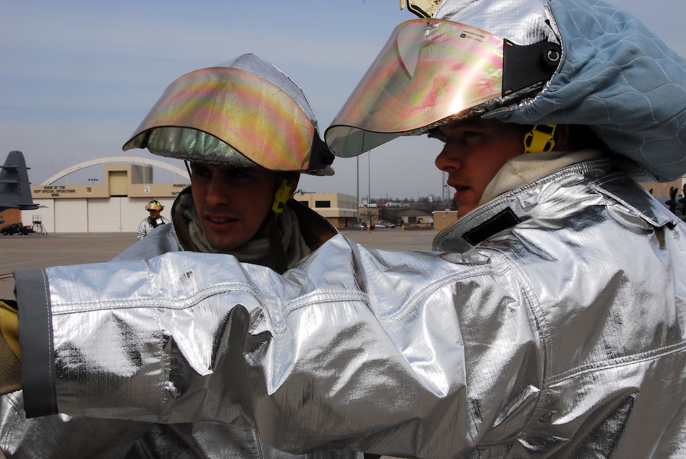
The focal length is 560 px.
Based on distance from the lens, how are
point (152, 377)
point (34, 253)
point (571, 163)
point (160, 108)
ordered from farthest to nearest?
1. point (34, 253)
2. point (160, 108)
3. point (571, 163)
4. point (152, 377)

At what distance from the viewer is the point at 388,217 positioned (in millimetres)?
76562

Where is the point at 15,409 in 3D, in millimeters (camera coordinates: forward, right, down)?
(1227, -713, 392)

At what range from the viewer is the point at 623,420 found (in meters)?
1.10

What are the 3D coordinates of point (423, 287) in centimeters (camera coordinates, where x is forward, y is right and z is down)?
(99, 14, 10)

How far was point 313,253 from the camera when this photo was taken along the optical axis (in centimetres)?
111

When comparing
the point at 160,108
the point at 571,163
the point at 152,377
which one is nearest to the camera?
the point at 152,377

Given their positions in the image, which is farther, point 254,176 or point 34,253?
point 34,253

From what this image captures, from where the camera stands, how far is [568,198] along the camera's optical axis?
122 cm

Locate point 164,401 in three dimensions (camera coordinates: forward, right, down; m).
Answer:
(0.83, -0.26, 0.25)

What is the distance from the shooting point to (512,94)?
1.28 meters

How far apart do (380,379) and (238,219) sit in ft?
4.81

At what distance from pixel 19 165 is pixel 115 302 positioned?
128 ft

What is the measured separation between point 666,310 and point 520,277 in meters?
0.35

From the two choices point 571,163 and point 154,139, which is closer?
point 571,163

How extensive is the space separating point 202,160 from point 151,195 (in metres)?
55.5

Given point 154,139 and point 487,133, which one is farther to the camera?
point 154,139

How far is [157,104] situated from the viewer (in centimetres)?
210

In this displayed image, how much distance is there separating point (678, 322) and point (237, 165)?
151 cm

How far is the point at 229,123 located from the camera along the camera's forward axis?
1929 mm

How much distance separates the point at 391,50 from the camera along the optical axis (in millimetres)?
1553

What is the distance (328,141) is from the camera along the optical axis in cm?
205

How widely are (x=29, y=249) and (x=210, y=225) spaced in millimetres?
21281
